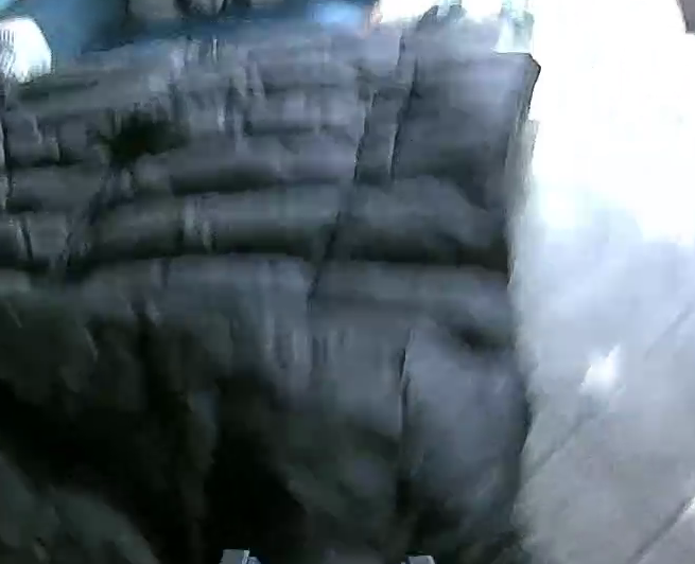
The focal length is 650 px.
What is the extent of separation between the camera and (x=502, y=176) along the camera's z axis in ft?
1.083

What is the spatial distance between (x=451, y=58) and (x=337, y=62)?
7.7 cm

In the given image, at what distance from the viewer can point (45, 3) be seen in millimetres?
1341

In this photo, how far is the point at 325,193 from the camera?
33.8cm

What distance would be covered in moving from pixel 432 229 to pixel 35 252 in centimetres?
22.0

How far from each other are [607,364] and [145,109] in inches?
13.08

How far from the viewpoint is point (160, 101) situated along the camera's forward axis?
1.409 feet

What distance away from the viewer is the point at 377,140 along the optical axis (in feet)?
1.196

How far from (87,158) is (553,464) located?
33.7cm

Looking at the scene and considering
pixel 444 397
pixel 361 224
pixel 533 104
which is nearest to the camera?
pixel 444 397

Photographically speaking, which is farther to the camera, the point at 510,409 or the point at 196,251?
the point at 196,251

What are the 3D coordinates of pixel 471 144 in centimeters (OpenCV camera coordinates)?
(6.7, -7.6, 34.5)

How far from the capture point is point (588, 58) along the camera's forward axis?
0.474 m

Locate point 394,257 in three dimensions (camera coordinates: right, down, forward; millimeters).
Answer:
(22, -12, 304)

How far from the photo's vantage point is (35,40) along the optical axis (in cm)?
129.7

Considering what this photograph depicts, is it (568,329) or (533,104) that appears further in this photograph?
(533,104)

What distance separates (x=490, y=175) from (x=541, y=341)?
91mm

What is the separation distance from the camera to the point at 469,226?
0.307m

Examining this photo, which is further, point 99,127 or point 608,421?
point 99,127

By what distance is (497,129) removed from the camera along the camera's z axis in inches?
13.87

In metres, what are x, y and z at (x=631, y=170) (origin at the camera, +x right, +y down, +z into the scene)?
(0.176, -0.075, 0.375)

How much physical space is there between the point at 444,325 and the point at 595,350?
7.9cm

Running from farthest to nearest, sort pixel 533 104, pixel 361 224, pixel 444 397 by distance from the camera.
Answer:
pixel 533 104, pixel 361 224, pixel 444 397
